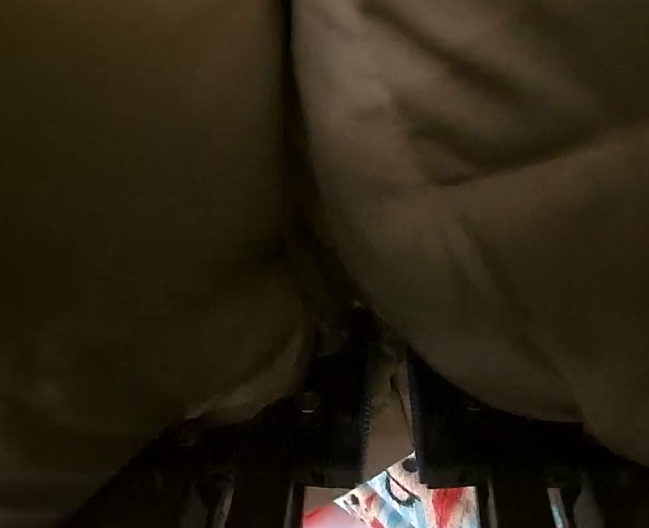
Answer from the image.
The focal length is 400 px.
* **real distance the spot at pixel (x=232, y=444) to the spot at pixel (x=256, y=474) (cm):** 0.8
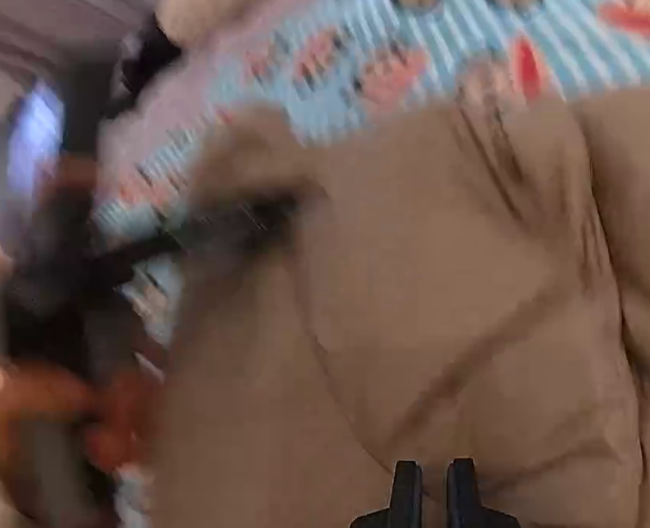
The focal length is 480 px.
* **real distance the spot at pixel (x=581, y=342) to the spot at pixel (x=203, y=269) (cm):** 18.0
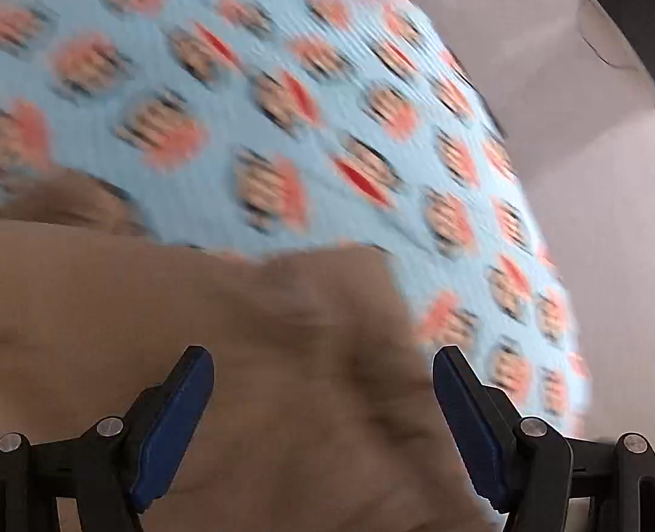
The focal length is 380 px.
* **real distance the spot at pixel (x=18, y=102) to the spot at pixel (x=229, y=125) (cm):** 21.7
